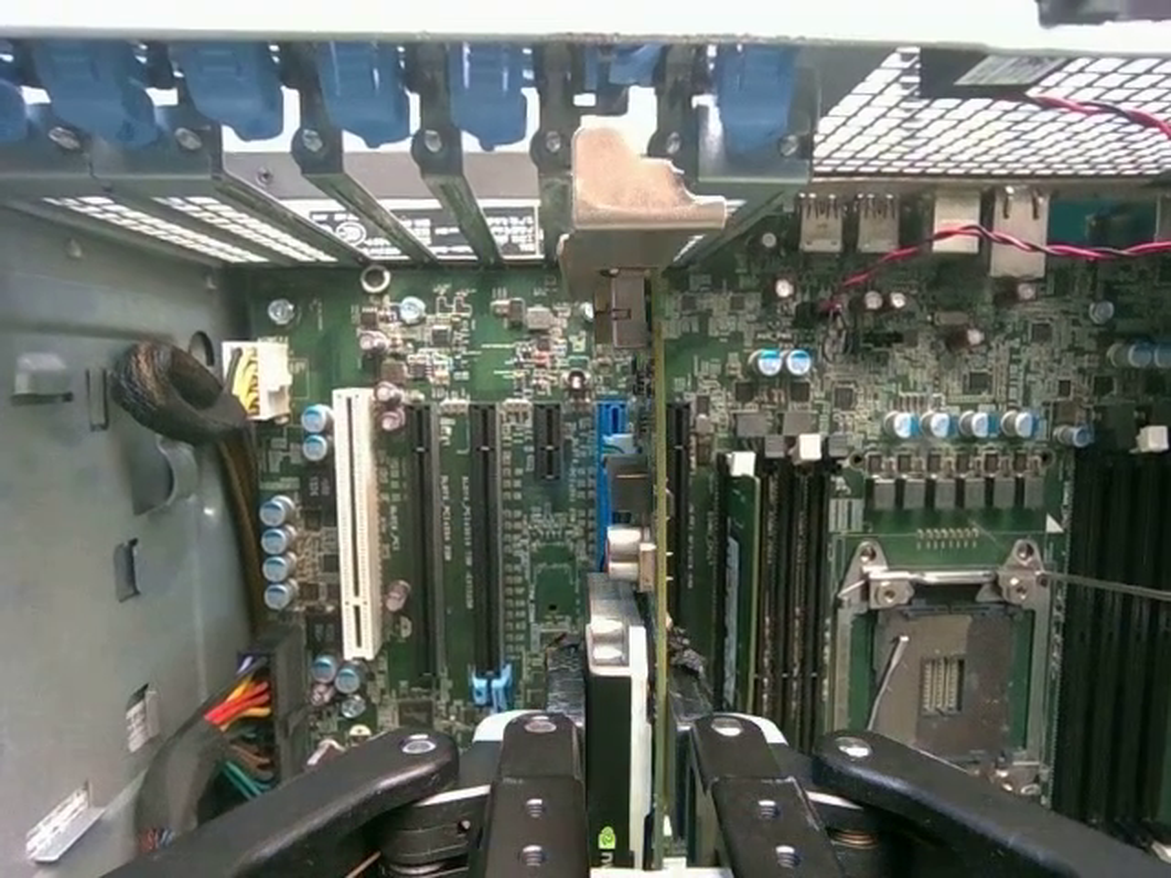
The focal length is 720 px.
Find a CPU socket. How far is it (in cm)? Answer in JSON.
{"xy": [945, 677], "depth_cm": 24.9}
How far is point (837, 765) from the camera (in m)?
0.095
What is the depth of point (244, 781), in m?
0.207
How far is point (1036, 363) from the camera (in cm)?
23.9
